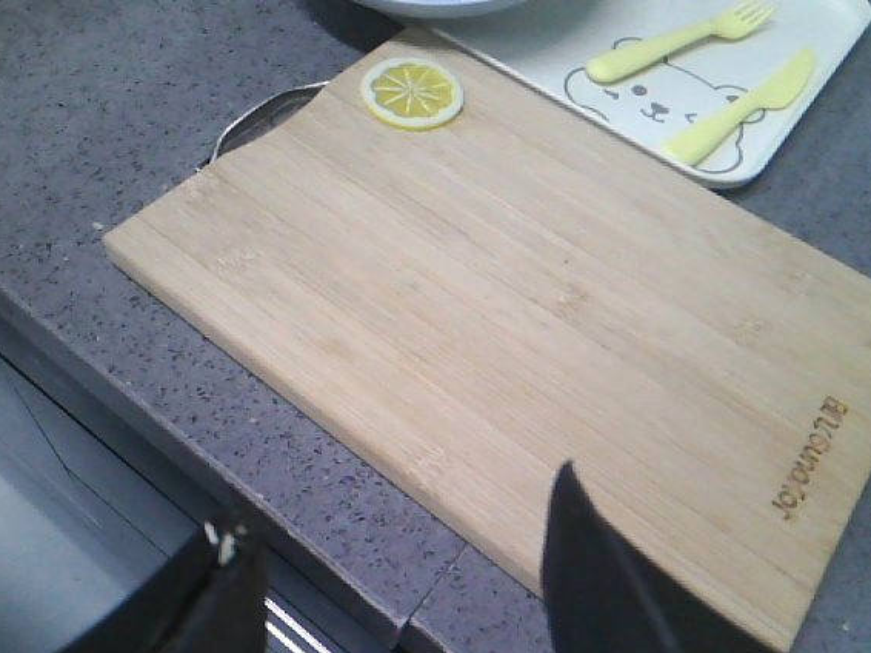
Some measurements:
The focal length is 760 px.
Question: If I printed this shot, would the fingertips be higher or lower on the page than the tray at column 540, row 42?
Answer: Lower

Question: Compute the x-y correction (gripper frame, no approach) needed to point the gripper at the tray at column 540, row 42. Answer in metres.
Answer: Right: 0.094 metres / up: 0.085 metres

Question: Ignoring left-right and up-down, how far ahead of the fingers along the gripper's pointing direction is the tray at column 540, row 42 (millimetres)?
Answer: About 431 millimetres

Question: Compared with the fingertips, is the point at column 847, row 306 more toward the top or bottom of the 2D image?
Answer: Top

